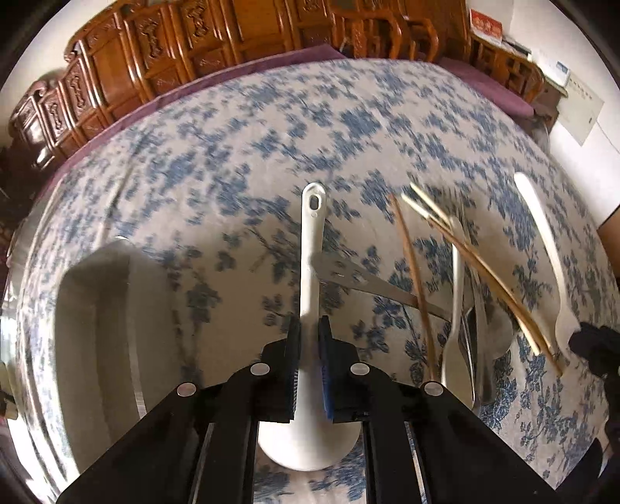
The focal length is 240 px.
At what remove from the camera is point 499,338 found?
13.2 cm

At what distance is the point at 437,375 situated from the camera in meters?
0.130

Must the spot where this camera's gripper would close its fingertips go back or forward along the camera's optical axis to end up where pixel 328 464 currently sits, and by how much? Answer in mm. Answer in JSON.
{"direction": "back", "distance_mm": 37}

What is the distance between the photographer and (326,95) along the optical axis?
290 mm

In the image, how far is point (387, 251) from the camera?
17.5 cm

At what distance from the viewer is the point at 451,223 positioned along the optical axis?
0.167m

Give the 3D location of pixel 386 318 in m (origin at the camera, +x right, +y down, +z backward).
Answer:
(0.053, 0.037, -0.153)

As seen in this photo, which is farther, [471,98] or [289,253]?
[471,98]

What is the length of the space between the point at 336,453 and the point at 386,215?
0.574 feet

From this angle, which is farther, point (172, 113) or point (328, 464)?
point (172, 113)

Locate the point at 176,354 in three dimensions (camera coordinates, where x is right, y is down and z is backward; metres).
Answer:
(-0.098, 0.066, -0.147)

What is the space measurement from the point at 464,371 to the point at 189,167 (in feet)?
1.079

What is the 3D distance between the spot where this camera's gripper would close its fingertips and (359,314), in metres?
0.043

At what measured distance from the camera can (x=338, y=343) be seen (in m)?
0.097

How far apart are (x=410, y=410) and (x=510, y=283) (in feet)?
0.559

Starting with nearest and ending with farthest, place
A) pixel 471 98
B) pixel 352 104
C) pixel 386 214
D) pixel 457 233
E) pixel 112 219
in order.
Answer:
pixel 457 233 < pixel 386 214 < pixel 112 219 < pixel 352 104 < pixel 471 98

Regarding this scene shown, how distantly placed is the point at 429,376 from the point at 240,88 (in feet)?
1.606

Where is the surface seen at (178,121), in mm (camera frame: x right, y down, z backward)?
(-222, -241, -308)

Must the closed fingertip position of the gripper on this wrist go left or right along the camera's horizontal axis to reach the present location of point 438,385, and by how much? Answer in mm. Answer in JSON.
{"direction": "right", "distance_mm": 44}

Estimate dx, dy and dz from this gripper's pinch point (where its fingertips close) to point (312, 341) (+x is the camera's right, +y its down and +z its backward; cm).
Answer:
(0.2, 0.6, 1.0)

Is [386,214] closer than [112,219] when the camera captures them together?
Yes

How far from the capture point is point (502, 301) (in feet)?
0.483

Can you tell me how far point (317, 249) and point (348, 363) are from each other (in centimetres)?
7.5

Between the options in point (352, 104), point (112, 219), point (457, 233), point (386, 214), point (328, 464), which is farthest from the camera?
point (352, 104)

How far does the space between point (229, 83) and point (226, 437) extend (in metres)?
0.532

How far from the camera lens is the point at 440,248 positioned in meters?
0.172

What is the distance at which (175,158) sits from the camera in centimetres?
25.6
